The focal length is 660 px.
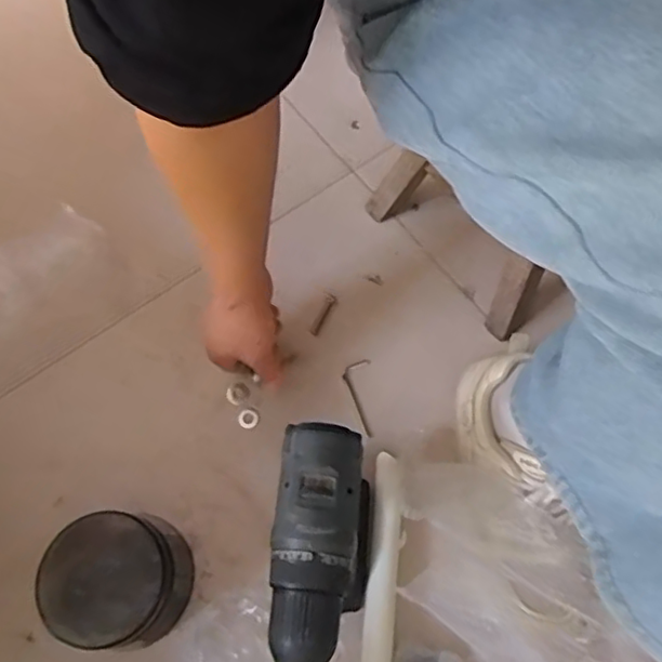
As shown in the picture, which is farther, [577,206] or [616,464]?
[616,464]

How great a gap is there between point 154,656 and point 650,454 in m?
0.458

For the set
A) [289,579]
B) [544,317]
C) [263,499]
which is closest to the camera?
[289,579]

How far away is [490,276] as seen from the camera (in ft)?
2.243

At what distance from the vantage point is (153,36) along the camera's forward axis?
26.4cm

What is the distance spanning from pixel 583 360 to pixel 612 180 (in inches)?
3.98

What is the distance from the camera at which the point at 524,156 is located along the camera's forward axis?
270 mm

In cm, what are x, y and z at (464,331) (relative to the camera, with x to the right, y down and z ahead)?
(13.6, 0.1, 66.9)

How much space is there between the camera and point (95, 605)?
0.488 metres

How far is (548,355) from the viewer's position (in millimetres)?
401

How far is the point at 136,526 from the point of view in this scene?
1.693 ft

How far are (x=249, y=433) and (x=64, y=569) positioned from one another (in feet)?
0.665

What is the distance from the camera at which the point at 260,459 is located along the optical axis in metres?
0.627

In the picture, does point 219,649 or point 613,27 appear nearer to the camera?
point 613,27

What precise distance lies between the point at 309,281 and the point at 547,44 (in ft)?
1.457

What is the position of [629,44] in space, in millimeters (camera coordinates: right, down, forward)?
(109, -105, 240)

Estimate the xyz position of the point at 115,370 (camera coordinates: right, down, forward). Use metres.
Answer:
(-0.215, 0.039, 0.655)

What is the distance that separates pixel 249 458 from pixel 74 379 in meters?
0.192

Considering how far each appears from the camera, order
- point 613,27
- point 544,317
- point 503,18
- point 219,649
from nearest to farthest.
point 613,27 < point 503,18 < point 219,649 < point 544,317

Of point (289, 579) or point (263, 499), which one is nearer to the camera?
point (289, 579)

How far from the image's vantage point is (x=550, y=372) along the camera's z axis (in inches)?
14.59

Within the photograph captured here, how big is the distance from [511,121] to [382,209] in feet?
1.362

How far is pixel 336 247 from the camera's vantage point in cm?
71.7
